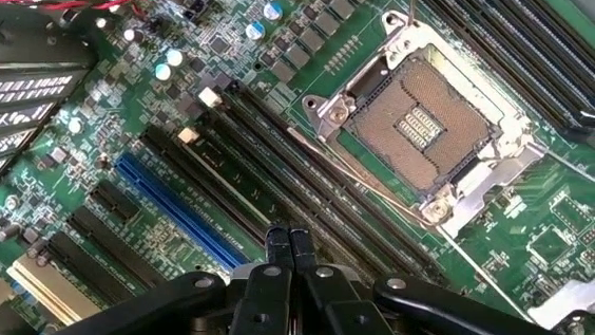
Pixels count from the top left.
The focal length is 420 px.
1. With columns numbered from the left edge, is the column shift that would bring the empty processor socket to the centre positive or negative?
Negative
2. If you stood where the camera is, facing the same way, which way, right or left, would you turn your head to look straight at the empty processor socket?
Right
